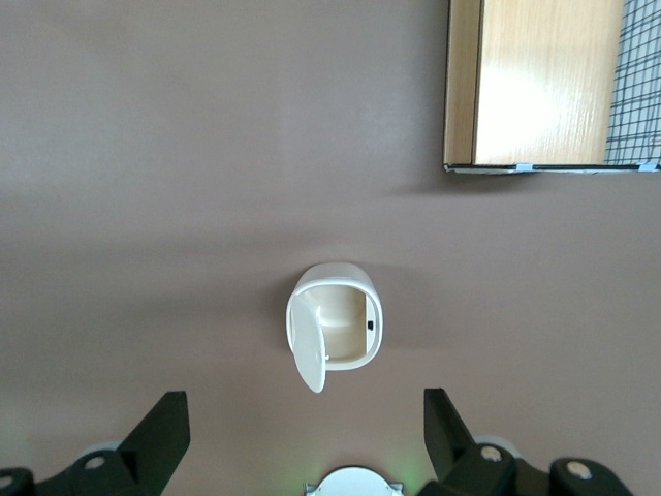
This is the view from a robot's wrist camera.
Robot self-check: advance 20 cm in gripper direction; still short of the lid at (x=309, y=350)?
yes

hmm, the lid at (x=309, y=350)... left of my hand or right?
Going by the photo, left.

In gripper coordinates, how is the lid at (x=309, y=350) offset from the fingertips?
It's 2.7 cm left, 13.5 cm down and 37.5 cm forward in the gripper's frame.

